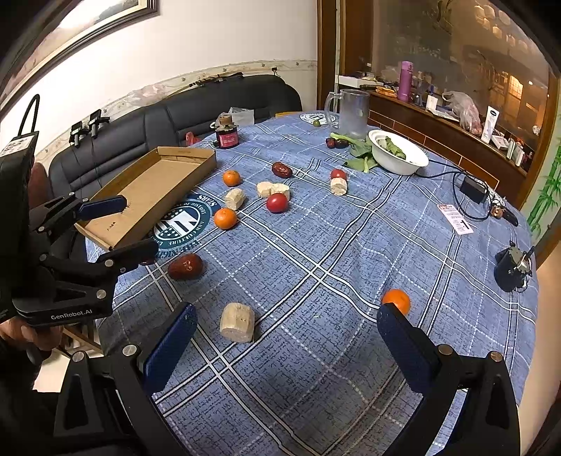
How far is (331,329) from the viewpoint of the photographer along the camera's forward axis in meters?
0.208

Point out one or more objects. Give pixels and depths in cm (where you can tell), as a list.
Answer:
- beige chunk (237, 322): 18.4 cm
- orange (396, 301)

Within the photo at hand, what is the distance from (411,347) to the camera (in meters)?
0.070

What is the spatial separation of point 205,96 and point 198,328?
4.461ft

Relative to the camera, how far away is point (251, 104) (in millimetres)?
1186

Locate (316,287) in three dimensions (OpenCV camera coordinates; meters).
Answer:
(0.035, 0.054, 0.245)

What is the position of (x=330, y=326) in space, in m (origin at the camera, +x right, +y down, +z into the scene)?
(0.046, 0.089, 0.210)

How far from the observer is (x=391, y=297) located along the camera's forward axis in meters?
0.208

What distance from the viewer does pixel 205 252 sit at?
0.930ft

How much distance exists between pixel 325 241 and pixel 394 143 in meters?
0.347

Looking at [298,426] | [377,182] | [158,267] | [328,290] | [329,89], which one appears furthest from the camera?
[329,89]

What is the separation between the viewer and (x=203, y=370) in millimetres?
175

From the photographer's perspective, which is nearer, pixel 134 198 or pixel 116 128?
pixel 134 198

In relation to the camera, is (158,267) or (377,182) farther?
(377,182)

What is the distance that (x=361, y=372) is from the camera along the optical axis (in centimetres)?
17.4

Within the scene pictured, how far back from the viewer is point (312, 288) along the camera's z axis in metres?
0.245

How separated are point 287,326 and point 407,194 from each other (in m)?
0.334

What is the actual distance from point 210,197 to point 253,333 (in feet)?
0.871
